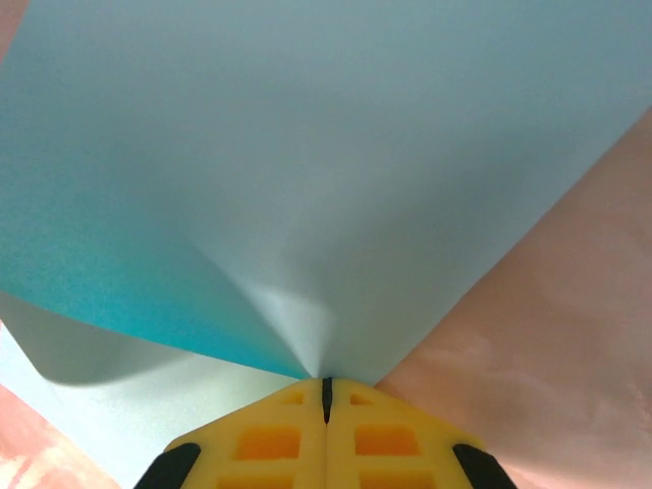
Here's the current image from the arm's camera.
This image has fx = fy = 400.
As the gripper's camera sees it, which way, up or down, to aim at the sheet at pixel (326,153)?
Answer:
It's up.
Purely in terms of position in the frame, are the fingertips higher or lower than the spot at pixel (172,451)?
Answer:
In the frame, the fingertips appear higher than the spot at pixel (172,451).
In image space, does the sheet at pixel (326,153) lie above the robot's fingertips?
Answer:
Yes.
